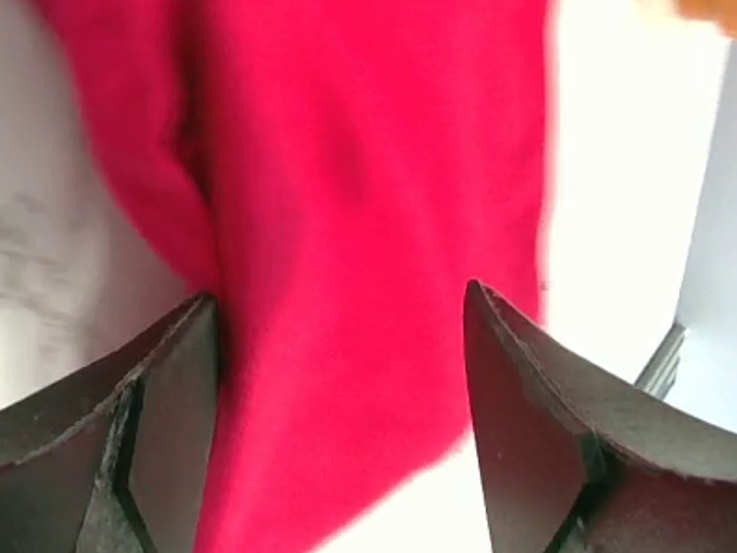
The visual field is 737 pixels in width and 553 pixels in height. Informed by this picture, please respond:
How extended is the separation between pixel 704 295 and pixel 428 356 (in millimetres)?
671

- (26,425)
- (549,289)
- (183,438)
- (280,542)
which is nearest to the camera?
(26,425)

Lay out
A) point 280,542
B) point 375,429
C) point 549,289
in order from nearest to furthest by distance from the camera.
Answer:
point 280,542 → point 375,429 → point 549,289

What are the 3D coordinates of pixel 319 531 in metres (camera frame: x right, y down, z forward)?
(-0.013, 0.068, 0.200)

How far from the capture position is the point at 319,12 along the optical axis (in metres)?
0.15

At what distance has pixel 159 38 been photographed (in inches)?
5.06

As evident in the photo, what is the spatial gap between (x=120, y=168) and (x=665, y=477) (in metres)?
0.11

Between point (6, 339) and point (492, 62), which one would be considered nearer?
point (6, 339)

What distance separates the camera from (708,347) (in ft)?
2.73

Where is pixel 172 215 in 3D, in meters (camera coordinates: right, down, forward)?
(-0.039, -0.012, 0.144)

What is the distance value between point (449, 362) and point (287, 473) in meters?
0.07

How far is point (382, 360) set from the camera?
0.20 metres

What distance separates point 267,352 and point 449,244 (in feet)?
0.25

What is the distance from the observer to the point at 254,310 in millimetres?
153

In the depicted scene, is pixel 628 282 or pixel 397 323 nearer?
pixel 397 323

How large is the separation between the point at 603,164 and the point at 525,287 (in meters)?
0.20

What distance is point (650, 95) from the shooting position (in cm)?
47.7

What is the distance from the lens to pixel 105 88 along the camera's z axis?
0.13 metres

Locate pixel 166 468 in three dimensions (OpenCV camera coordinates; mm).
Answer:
(-28, 27, 104)

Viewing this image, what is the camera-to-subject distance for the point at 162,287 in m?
0.18

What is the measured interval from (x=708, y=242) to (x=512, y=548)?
735mm

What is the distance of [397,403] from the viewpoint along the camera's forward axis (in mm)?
215

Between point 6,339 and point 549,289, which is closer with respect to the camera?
point 6,339
